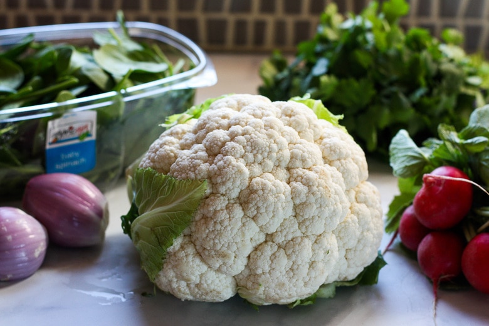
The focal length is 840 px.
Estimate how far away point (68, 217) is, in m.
0.56
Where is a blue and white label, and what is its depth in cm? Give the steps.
Location: (71, 143)
Opposite edges: (61, 171), (83, 111)
Apparent span = sqrt((83 - 61)^2 + (171 - 111)^2) = 64 px
Actual span ≈ 4.6 cm
Distance from the camera = focal length * actual span / apparent span = 840 * 4.6 / 64 = 60.4 cm
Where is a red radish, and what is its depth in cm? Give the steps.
Location: (441, 256)
Opposite edges: (435, 298), (444, 231)
Apparent span = sqrt((444 - 435)^2 + (298 - 231)^2) = 68 px
Actual span ≈ 4.4 cm
Distance from the camera = focal length * actual span / apparent span = 840 * 4.4 / 68 = 54.4 cm
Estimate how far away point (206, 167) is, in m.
0.51
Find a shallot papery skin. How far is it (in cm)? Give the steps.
Location: (68, 209)
Opposite edges: (28, 182), (105, 234)
Apparent span = sqrt((105 - 28)^2 + (234 - 182)^2) = 93 px
Actual span ≈ 6.2 cm
Distance from the camera = focal length * actual span / apparent span = 840 * 6.2 / 93 = 56.0 cm
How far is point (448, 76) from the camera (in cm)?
69.6
